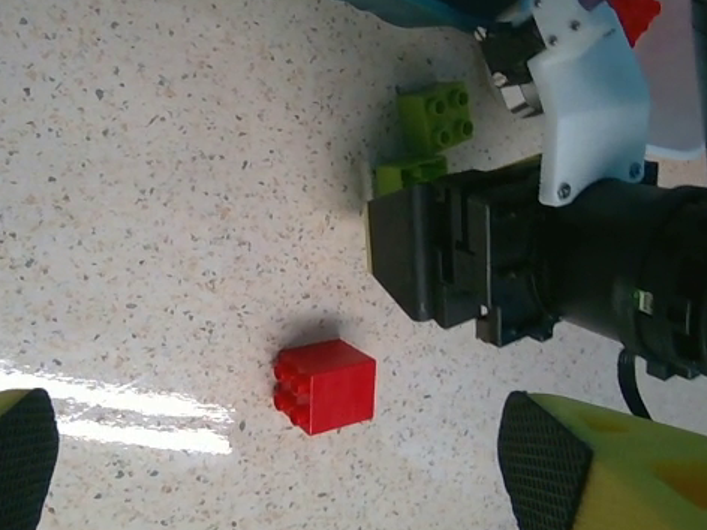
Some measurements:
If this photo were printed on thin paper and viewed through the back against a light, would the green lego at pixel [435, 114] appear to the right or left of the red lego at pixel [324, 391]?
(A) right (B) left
(B)
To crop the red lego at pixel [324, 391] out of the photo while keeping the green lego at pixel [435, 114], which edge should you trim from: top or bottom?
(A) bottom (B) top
(A)
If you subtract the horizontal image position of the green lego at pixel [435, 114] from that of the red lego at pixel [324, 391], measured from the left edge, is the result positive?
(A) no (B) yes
(A)
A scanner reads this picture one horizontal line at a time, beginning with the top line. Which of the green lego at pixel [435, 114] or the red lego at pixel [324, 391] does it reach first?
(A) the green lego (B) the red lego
(A)
